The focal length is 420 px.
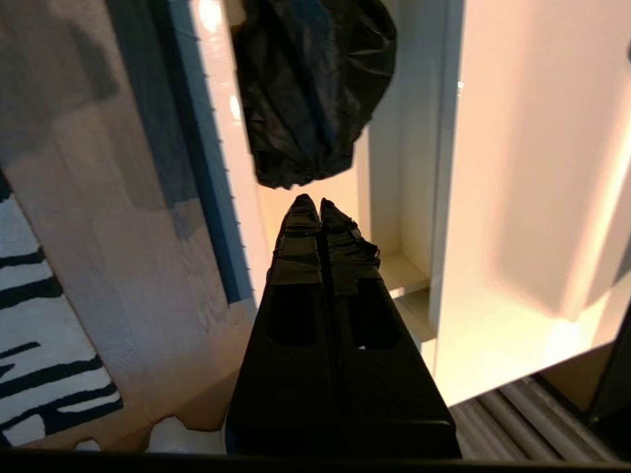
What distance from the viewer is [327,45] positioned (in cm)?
27.8

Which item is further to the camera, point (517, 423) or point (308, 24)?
point (517, 423)

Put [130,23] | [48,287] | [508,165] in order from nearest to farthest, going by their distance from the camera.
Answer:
[508,165], [130,23], [48,287]

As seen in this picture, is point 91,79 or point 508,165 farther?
point 91,79

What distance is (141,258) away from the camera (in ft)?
2.387

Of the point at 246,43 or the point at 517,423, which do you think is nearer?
the point at 246,43

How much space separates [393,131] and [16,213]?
569 mm

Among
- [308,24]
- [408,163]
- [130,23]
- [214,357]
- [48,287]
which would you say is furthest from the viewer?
[214,357]

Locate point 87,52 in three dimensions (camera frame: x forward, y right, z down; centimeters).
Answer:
(56.2, -31.8, -25.7)

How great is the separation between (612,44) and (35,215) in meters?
0.735

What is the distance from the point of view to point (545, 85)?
1.145ft

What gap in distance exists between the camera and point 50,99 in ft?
1.862

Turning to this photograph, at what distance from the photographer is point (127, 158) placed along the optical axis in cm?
64.5

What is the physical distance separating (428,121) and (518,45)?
98mm

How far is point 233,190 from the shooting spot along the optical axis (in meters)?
0.287

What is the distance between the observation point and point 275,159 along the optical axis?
0.350 metres

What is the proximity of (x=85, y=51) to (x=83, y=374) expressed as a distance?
0.582 meters

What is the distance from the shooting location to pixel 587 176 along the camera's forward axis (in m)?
0.423

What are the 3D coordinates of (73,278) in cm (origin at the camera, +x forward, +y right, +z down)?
(69.3, -41.6, 7.2)

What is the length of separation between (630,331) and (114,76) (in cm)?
84.3

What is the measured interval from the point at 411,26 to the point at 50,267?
0.646 m

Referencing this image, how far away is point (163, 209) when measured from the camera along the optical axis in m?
0.706

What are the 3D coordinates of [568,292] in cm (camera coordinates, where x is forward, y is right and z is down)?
(50.9, 28.8, 6.4)
